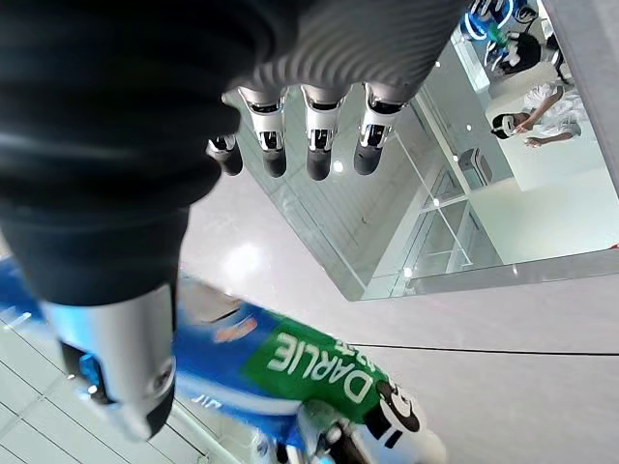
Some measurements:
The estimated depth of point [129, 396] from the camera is 76 mm.
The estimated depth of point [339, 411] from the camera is 160 mm.
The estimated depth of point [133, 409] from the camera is 78 mm.
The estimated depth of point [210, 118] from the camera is 61 mm.
